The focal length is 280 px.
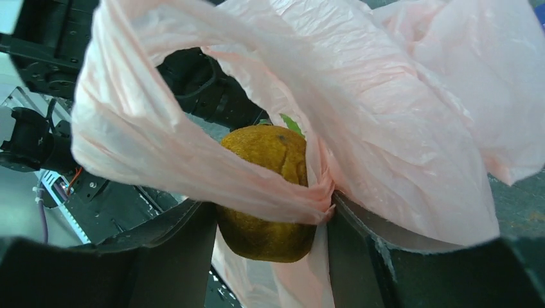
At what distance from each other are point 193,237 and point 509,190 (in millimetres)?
367

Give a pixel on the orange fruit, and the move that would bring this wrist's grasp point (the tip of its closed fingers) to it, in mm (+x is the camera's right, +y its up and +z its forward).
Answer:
[273, 160], offset (2, 15, -24)

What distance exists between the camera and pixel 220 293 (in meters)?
0.377

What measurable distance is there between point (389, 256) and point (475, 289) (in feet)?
0.070

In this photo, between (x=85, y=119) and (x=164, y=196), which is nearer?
(x=85, y=119)

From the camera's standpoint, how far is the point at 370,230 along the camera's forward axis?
82mm

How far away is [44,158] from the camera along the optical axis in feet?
1.474

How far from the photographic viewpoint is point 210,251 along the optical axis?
12.6cm

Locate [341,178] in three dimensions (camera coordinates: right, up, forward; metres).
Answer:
(0.036, -0.012, 0.143)

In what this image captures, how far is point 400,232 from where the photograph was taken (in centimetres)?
8.0

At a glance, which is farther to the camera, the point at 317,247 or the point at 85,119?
the point at 317,247

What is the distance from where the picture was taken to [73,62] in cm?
19.7

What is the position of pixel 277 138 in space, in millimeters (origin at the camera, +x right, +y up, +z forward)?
(3, 8, 133)

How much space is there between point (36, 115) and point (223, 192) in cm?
47.5

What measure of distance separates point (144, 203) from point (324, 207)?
40.9cm

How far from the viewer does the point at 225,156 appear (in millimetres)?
104

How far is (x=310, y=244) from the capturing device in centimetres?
13.1
